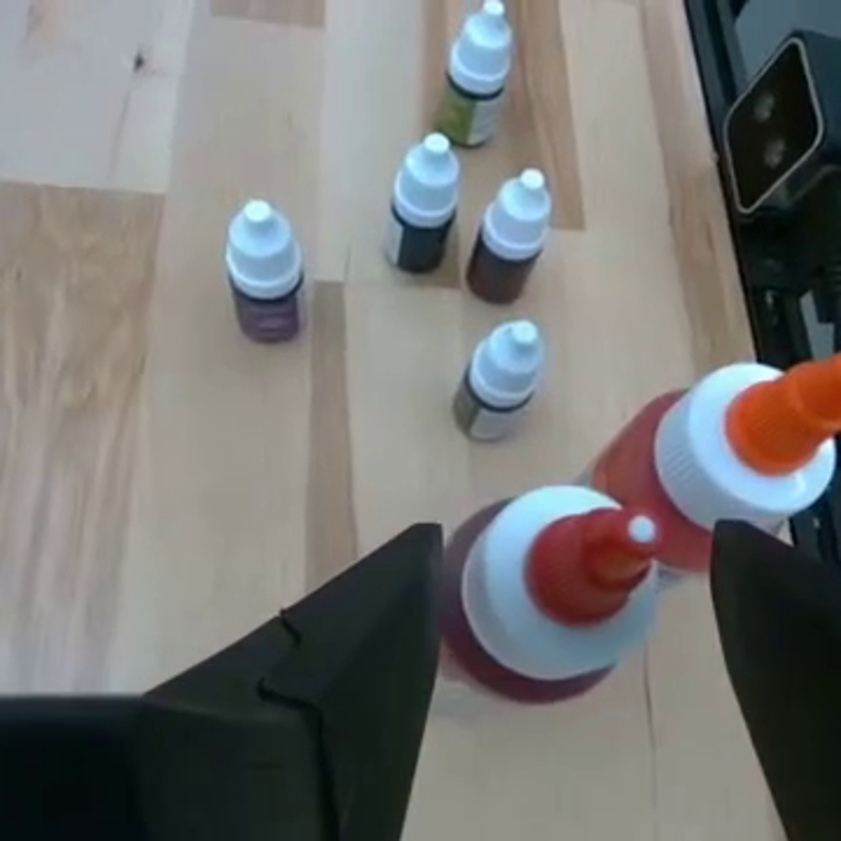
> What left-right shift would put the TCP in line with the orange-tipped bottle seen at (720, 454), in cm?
right: 2.3
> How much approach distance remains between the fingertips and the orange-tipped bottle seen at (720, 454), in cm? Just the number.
1.7
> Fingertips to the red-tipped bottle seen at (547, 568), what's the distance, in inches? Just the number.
0.5
